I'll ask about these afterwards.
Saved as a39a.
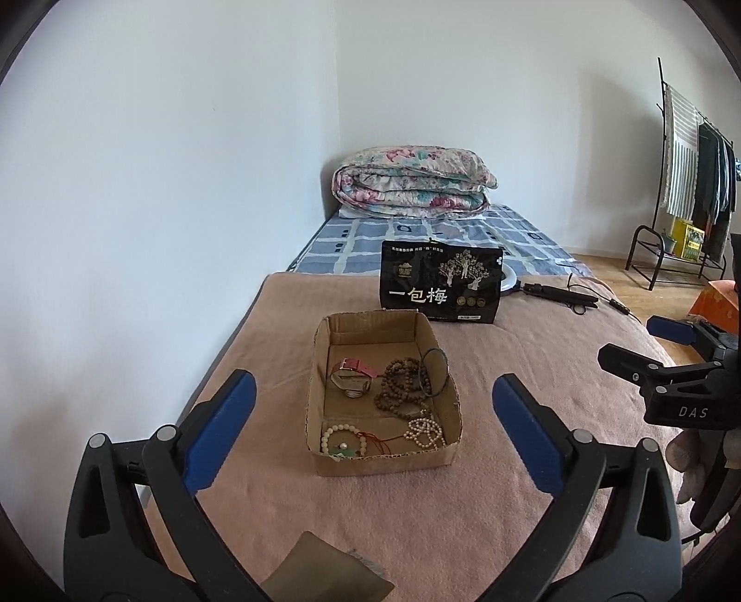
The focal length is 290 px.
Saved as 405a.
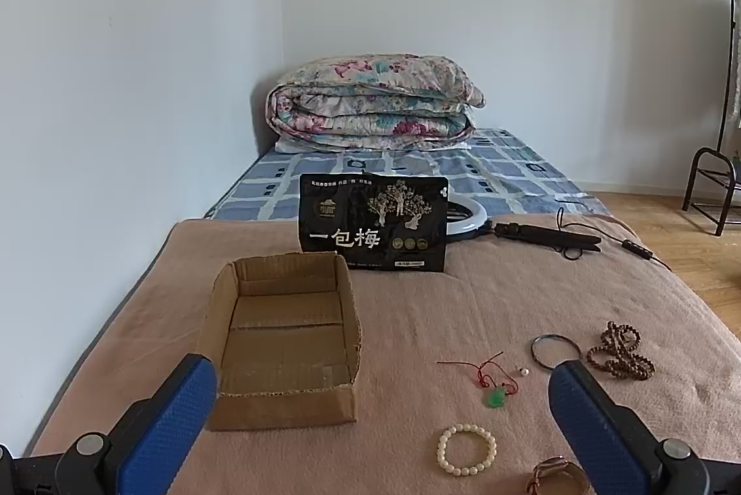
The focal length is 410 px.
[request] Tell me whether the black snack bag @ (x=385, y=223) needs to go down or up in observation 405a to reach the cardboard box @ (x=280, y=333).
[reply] down
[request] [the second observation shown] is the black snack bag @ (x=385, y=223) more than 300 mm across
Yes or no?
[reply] no
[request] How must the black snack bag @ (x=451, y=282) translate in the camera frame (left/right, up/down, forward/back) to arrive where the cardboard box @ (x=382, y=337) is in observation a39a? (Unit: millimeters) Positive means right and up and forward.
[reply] -135, -95, -40
